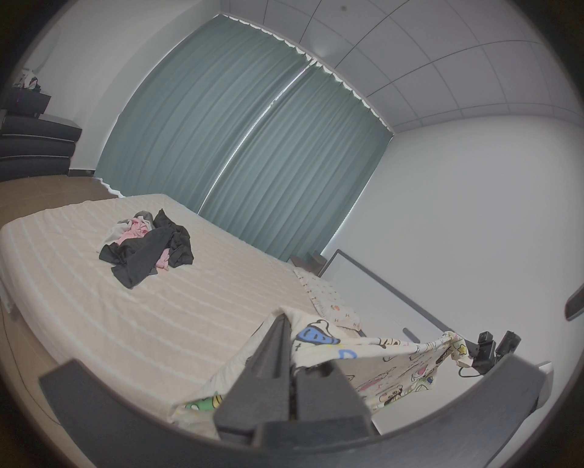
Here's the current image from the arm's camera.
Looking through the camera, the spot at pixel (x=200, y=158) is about 4.9ft away.
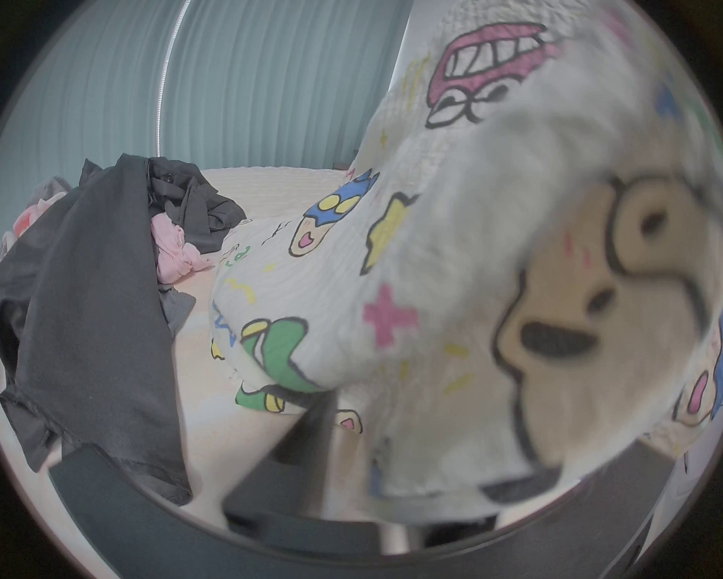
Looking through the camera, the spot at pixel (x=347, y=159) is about 5.1ft away.
